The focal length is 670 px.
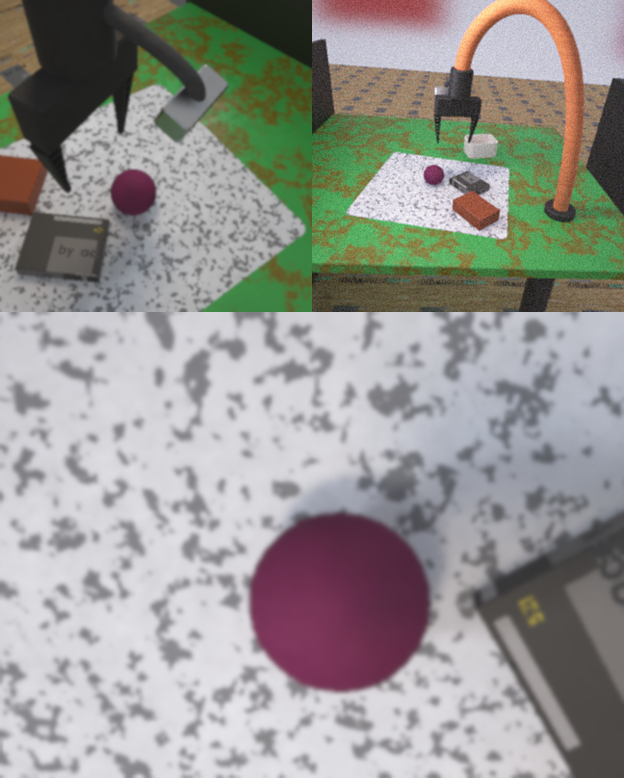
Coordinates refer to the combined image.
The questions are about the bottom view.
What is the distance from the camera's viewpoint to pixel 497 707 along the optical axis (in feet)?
0.93

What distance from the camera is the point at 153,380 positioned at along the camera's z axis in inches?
10.95

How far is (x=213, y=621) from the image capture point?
29.7cm

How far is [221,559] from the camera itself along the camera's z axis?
290 millimetres

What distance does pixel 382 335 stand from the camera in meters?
0.26

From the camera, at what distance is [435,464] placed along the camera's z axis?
0.26 m

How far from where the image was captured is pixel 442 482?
0.27 m
